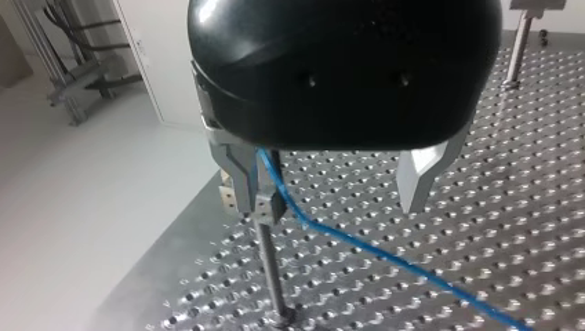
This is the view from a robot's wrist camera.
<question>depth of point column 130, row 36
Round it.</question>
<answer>1.55 m</answer>
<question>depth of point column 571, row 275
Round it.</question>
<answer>0.29 m</answer>
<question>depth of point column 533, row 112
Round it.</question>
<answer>0.44 m</answer>
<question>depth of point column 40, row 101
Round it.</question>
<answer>2.15 m</answer>
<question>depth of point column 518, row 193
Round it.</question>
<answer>0.36 m</answer>
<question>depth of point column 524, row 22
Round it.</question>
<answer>0.44 m</answer>
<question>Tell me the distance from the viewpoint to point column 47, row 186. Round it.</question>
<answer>1.61 m</answer>
